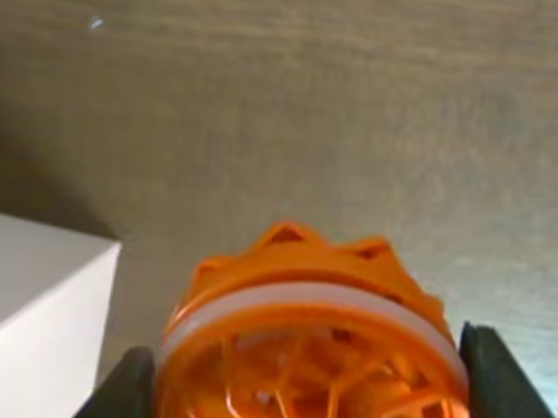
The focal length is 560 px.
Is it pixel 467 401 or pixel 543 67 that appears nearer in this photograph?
pixel 467 401

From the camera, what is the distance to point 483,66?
0.751 ft

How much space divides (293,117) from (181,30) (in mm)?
61

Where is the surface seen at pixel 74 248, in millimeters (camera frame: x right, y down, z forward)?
(-84, 16, 230)

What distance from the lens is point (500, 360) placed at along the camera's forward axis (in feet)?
0.266

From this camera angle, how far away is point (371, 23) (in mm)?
228

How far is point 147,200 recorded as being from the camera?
24.6 centimetres

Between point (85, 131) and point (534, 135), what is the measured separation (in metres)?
0.192

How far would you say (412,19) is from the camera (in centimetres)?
22.7

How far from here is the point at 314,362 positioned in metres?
0.082

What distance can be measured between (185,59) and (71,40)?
51mm

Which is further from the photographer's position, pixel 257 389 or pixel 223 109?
pixel 223 109

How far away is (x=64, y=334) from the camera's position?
0.683 ft

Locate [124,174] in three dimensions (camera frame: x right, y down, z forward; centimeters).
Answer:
(-6.8, -1.5, 24.5)

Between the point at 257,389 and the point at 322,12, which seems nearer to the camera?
the point at 257,389

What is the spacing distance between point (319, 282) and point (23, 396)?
146 mm

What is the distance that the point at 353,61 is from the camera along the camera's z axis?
0.231 m

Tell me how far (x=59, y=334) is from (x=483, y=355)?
0.535ft

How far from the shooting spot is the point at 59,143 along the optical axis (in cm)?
24.4

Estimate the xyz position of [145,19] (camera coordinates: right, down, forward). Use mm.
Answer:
(-57, -81, 233)

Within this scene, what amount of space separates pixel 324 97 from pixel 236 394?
17.2 cm
